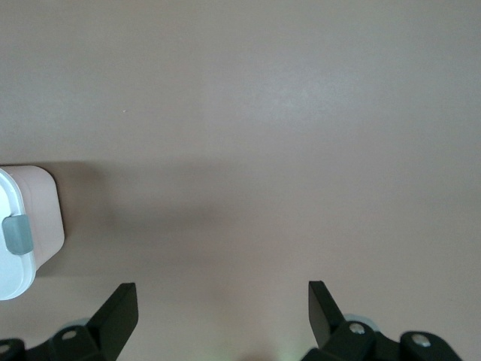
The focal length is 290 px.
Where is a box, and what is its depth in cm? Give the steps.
Position in the image: (30, 218)
Edges: (32, 166), (32, 282)
Size in pixels = 282 - 166 = 116 px
Real size: about 21.7 cm
Depth = focal length * real size / size in pixels = 290 * 21.7 / 116 = 54.2 cm
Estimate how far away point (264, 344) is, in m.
0.684
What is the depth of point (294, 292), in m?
0.654
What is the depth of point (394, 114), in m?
0.571
